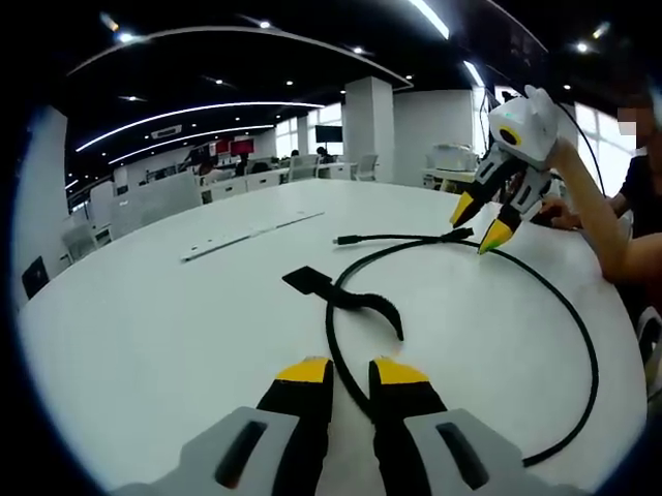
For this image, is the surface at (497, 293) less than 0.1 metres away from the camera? No.
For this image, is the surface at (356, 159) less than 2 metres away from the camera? No.
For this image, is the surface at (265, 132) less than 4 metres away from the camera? No.
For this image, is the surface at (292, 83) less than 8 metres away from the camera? Yes.
